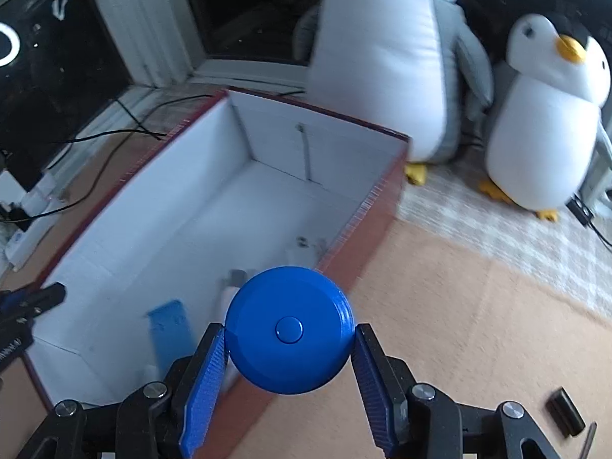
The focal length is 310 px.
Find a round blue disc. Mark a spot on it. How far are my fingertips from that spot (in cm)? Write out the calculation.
Where the fingertips would meet: at (290, 335), depth ≈ 12.9 cm
Round blue disc: at (291, 322), depth ≈ 11.2 cm
Forward = object depth - fingertip depth = 11.2 - 12.9 = -1.7 cm
Right of the fingertips ≈ 0.0 cm
Down from the fingertips ≈ -1.0 cm
Total distance = sqrt(forward^2 + right^2 + down^2) = sqrt((-1.7)^2 + 0.0^2 + (-1.0)^2) = 2.0 cm
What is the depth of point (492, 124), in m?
0.24
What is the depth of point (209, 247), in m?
0.30
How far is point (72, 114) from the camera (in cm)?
42.2
